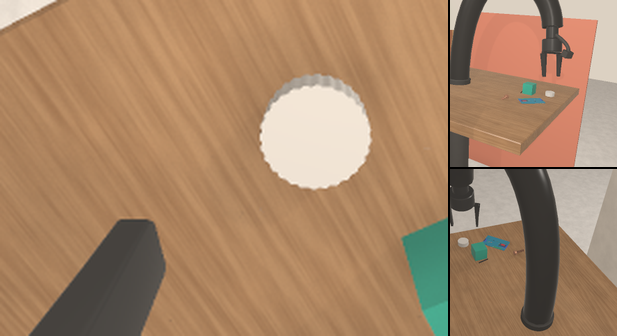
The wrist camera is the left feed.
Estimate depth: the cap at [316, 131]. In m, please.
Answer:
0.147 metres
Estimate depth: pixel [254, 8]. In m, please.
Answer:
0.149 metres
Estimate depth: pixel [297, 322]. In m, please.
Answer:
0.199 metres
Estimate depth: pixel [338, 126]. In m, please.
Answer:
0.145 metres
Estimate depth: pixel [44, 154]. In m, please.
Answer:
0.185 metres
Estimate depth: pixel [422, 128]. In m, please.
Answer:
0.154 metres
